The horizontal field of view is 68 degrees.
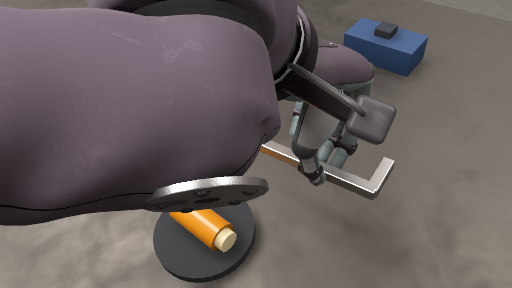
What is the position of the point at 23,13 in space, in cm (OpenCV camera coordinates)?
(-6.6, -3.7, 10.7)

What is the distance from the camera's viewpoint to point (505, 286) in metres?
0.376

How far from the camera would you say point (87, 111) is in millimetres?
103

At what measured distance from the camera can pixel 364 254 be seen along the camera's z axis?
0.414m

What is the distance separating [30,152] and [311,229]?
1.236ft

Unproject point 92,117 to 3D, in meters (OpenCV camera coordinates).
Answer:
(-0.045, -0.007, 0.103)

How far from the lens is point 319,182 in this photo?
0.362 meters

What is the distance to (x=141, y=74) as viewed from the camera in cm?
10.7

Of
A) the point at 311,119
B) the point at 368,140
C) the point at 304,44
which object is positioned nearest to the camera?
the point at 368,140

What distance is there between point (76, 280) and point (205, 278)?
0.153 m

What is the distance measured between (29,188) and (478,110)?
23.07 inches

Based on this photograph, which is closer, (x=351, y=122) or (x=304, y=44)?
(x=351, y=122)

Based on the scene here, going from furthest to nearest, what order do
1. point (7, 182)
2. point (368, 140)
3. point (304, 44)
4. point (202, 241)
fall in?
1. point (202, 241)
2. point (304, 44)
3. point (368, 140)
4. point (7, 182)

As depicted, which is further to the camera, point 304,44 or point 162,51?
point 304,44

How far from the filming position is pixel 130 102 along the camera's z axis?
10.5 centimetres

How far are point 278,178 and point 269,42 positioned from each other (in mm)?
346

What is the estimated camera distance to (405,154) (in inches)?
19.81

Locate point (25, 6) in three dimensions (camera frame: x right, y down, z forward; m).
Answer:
(-0.584, -0.348, 0.955)

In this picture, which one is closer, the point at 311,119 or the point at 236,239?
the point at 311,119

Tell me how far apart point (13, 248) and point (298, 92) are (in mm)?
444

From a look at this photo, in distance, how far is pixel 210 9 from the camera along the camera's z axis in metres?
0.128

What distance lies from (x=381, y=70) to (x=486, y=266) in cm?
34.6

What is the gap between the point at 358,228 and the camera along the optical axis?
43.7 centimetres
